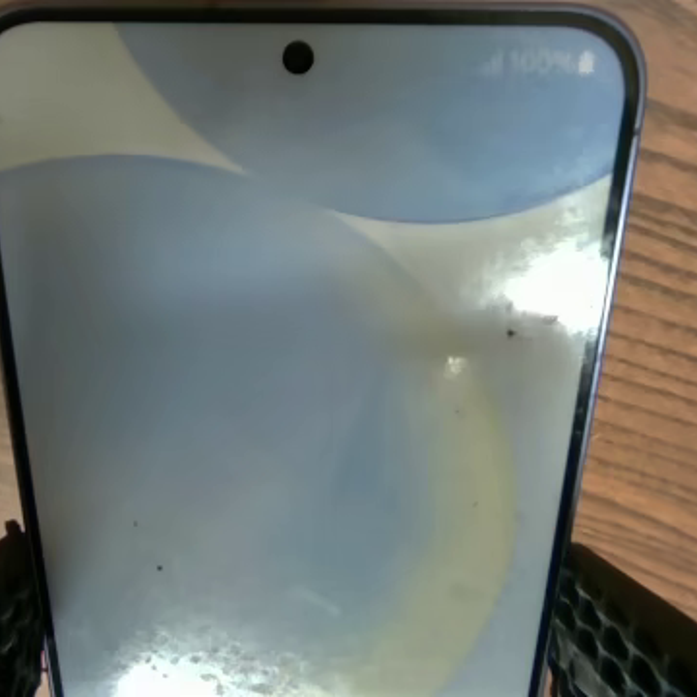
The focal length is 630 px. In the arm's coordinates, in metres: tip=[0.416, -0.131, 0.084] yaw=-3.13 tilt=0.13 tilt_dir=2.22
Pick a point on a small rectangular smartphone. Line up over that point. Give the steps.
Small rectangular smartphone: pixel (306, 190)
Going straight down, the gripper lands at: (299, 572)
Error right in the picture ≈ 0.001 m
Error up in the picture ≈ 0.056 m
Picture right, in the arm's axes = (cos(yaw), sin(yaw)) = (cos(-3.13), sin(-3.13)) = (-1.000, -0.012)
Picture up, in the arm's axes = (-sin(yaw), cos(yaw)) = (0.012, -1.000)
Move = error right * picture right + error up * picture up = 0.001 * (-1.000, -0.012) + 0.056 * (0.012, -1.000) = (0.000, -0.056) m
Target = tip + move = (0.416, -0.131) + (0.000, -0.056) = (0.416, -0.187) m
Distance to move = sqrt(0.000^2 + (-0.056)^2) = 0.056 m
Lined up to begin with (within 0.02 m)? 0.056 >= 0.02, so no
